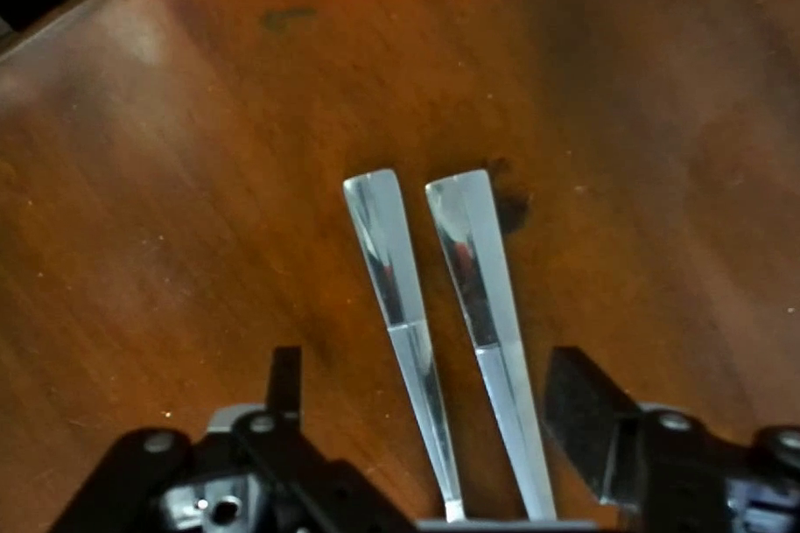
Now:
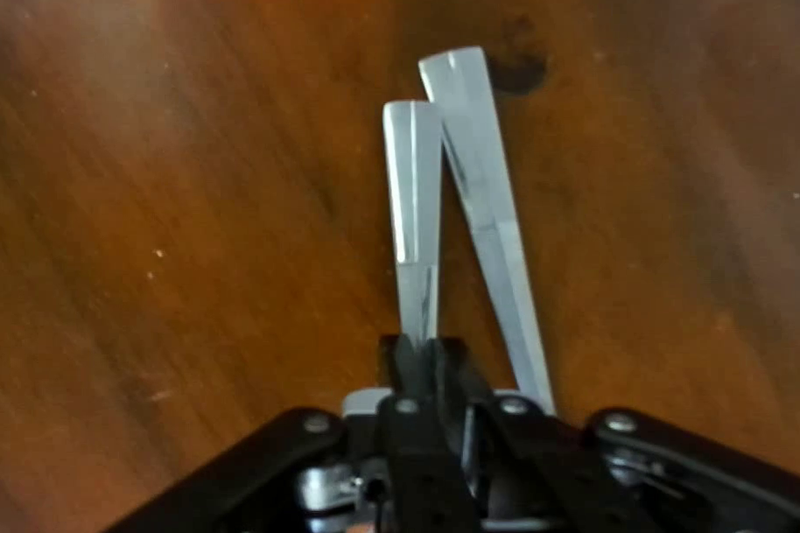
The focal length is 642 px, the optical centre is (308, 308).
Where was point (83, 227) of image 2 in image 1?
[95, 394]
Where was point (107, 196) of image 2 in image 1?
[115, 364]
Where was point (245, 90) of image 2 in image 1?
[237, 254]
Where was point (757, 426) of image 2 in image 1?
out of view
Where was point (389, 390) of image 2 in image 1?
on the gripper
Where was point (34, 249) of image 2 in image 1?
[52, 418]
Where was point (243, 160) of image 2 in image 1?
[240, 320]
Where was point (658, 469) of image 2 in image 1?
on the gripper
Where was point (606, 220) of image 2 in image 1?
[597, 348]
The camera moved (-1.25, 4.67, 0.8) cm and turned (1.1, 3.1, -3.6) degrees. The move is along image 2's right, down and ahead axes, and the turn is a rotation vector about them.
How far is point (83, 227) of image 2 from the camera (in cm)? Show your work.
Match in image 1: (95, 394)
Lens distortion: small
Without the rotation = (95, 394) rotated by (-1.1, -3.1, 3.6) degrees = (50, 393)
Parallax in y = 393 − 227 = 166 px
Pixels from centre = 393 − 308 = 85 px
Depth = (focal length × move down − pixels from centre × move ahead) ÷ parallax = (642 × 4.67 − 85 × 0.8) ÷ 166 = (2998.14 − 68) ÷ 166 = 2930.14 ÷ 166 = 17.7 cm
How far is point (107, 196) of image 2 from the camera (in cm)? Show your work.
Match in image 1: (115, 364)
Lens distortion: small
Without the rotation = (115, 364) rotated by (-1.1, -3.1, 3.6) degrees = (72, 364)
Parallax in y = 364 − 196 = 168 px
Pixels from centre = 364 − 308 = 56 px
Depth = (focal length × move down − pixels from centre × move ahead) ÷ parallax = (642 × 4.67 − 56 × 0.8) ÷ 168 = (2998.14 − 44.8) ÷ 168 = 2953.34 ÷ 168 = 17.6 cm
